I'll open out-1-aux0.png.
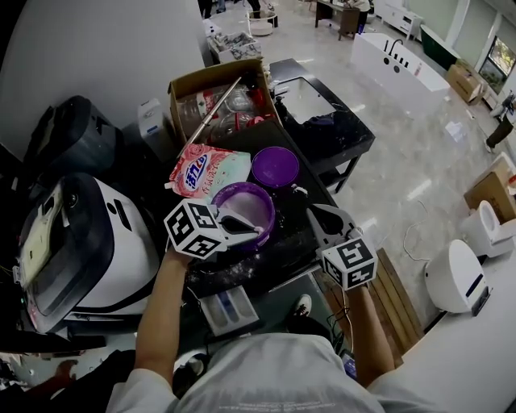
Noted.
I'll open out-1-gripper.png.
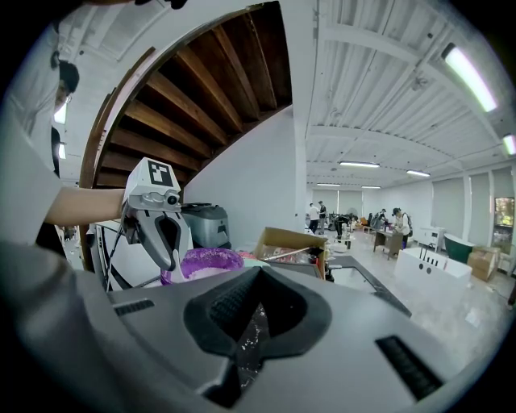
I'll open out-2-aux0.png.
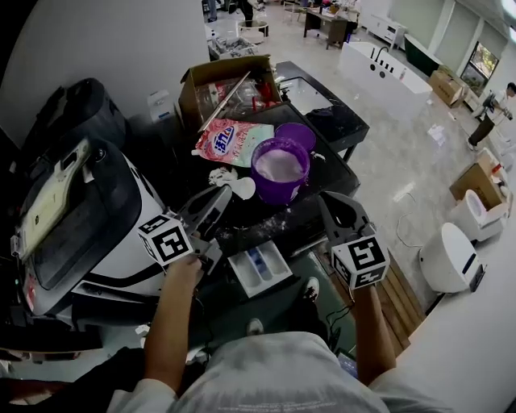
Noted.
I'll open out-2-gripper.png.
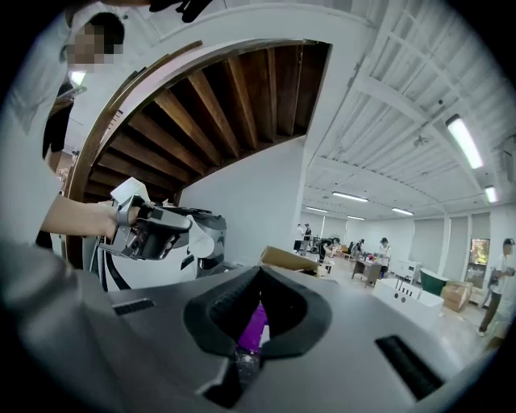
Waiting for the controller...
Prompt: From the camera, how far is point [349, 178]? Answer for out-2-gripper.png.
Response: 104.4 in

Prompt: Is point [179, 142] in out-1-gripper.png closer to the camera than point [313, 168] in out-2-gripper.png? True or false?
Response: True

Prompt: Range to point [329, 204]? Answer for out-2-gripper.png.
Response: 177.6 in

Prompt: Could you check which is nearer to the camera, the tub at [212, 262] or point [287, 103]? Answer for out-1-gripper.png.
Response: The tub at [212, 262]

